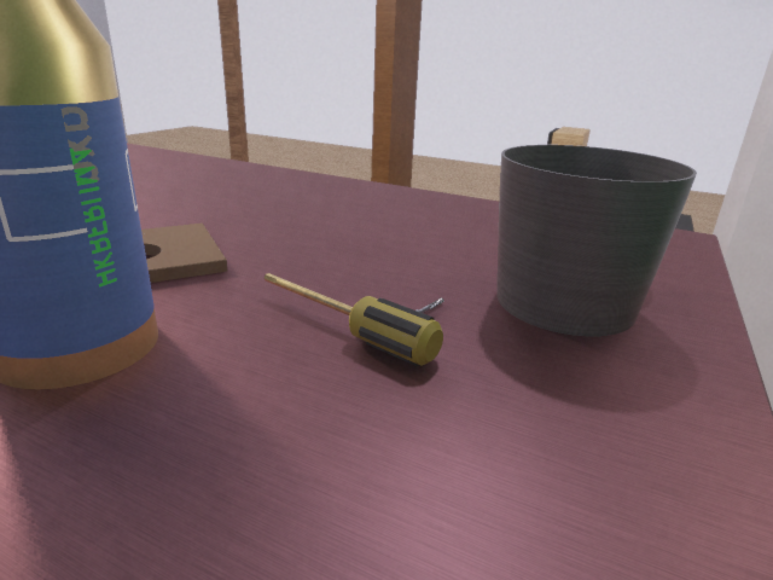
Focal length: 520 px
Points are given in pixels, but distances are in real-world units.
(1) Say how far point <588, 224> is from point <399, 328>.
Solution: 0.101 m
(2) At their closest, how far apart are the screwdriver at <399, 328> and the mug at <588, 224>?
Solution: 0.060 m
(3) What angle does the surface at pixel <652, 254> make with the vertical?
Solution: 6°
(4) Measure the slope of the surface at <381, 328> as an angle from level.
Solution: 68°
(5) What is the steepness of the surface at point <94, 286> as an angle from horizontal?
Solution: 90°
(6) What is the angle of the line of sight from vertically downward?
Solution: 65°
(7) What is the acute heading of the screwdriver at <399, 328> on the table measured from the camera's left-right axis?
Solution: 37°
